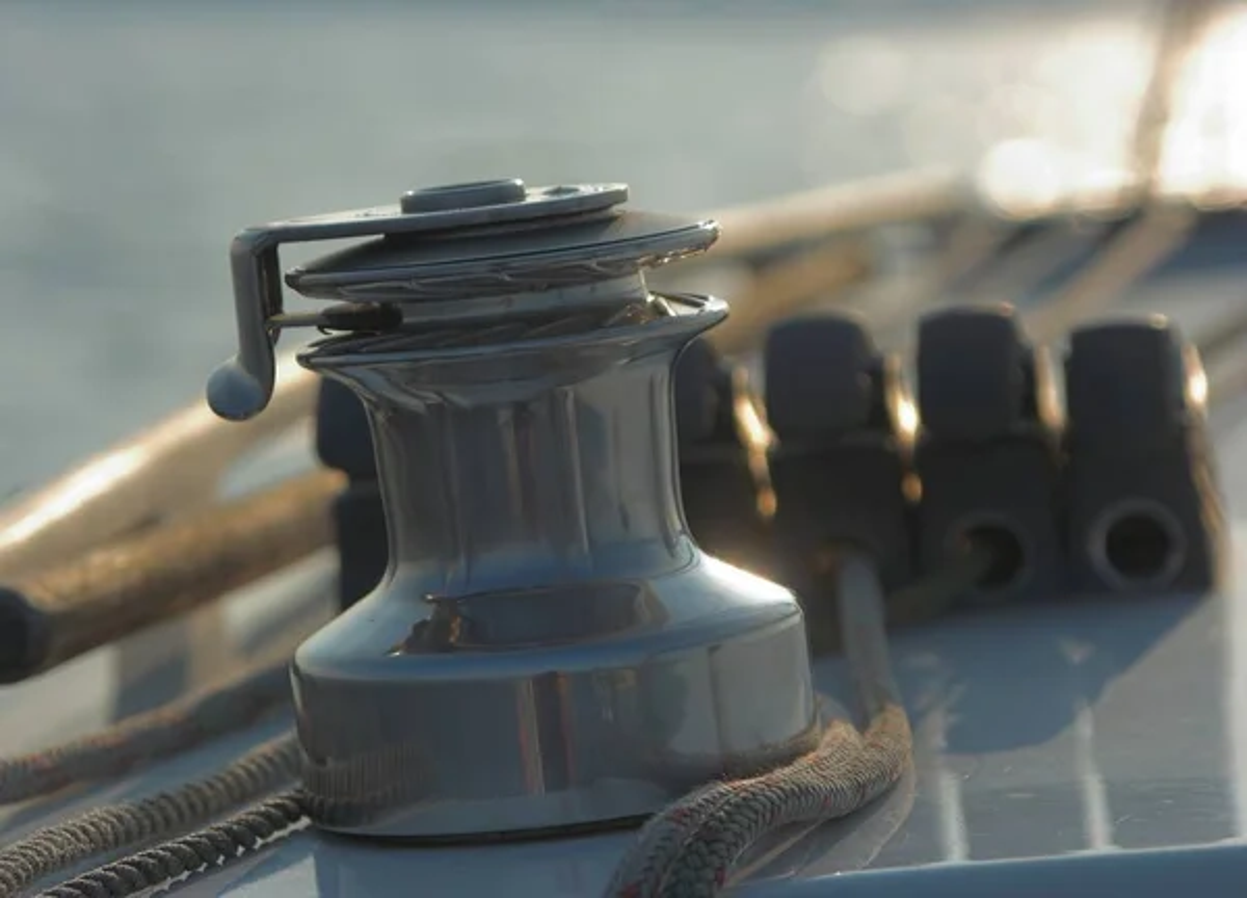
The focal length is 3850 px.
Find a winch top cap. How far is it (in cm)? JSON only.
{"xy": [441, 258], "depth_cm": 96.8}
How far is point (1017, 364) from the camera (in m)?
1.295
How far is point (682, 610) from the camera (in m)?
0.997
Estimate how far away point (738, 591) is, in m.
1.017
